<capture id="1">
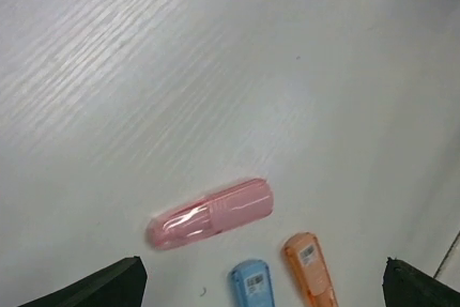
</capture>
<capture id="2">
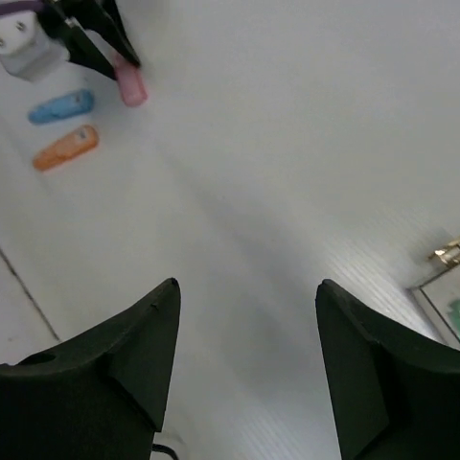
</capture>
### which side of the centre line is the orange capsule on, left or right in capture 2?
left

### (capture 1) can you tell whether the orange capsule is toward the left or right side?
right

